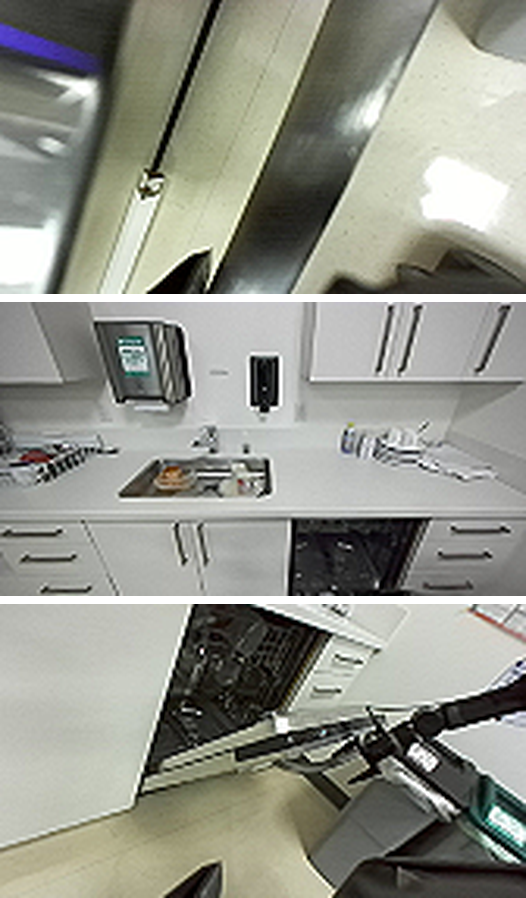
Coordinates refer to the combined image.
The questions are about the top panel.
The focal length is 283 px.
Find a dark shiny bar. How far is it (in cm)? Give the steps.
Position in the image: (330, 148)
Endpoints: (282, 127), (355, 162)
Apparent span = √((355 − 282)² + (162 − 127)²) = 81 px
Real span ≈ 3.9 cm
Depth = focal length × real span ÷ apparent span = 283 × 3.9 ÷ 81 = 13.6 cm
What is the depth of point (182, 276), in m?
0.095
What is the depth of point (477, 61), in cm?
63.0
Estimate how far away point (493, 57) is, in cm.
62.1
